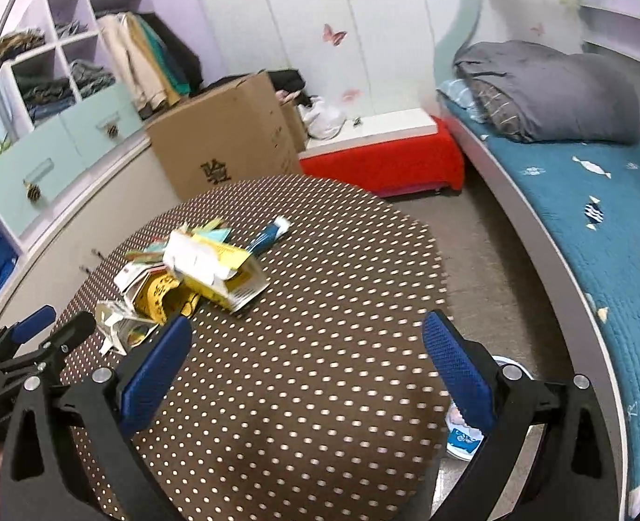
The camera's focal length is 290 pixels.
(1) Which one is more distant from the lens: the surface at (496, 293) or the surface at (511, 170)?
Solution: The surface at (496, 293)
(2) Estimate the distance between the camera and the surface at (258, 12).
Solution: Approx. 42.0 inches
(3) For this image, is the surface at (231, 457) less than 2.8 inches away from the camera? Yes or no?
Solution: No
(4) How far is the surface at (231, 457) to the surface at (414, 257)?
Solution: Approx. 9.0 inches
